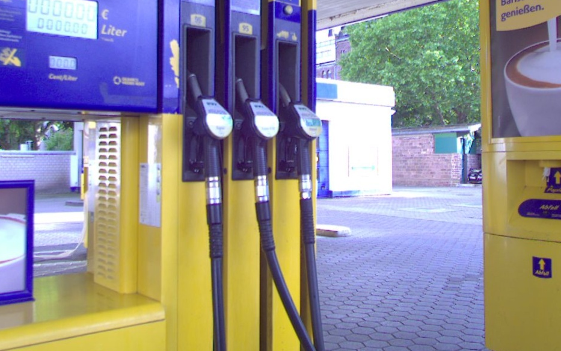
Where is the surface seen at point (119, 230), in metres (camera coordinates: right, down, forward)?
(-2.33, 0.76, 8.70)

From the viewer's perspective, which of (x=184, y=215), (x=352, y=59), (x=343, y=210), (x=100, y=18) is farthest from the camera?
(x=352, y=59)

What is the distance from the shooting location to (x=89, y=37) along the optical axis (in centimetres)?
129

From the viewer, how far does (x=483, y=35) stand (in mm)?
3826

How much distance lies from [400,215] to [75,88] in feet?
50.8

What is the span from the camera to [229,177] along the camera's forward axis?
20368 millimetres

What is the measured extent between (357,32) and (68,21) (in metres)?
41.3

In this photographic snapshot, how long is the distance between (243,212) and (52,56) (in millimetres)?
9471

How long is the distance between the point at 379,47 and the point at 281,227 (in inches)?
1238

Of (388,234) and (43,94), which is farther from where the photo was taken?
(388,234)

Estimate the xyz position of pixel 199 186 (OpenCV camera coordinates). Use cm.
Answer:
(-279, 36, 2066)

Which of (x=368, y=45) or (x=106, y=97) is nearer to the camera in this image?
(x=106, y=97)

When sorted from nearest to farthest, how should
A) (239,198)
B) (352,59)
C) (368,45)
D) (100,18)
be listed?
(100,18) < (239,198) < (368,45) < (352,59)

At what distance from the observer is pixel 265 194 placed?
1055 centimetres

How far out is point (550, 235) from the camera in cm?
1204

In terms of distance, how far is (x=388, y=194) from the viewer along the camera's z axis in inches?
982

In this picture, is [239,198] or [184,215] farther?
[184,215]

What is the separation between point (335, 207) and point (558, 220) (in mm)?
6362

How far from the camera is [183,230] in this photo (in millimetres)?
11951

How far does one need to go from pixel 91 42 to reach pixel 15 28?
6.3 inches

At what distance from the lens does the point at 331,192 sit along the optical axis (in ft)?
77.5

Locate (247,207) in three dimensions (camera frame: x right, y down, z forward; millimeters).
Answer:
(-580, 529, 10574)

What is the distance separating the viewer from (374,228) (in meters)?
12.7
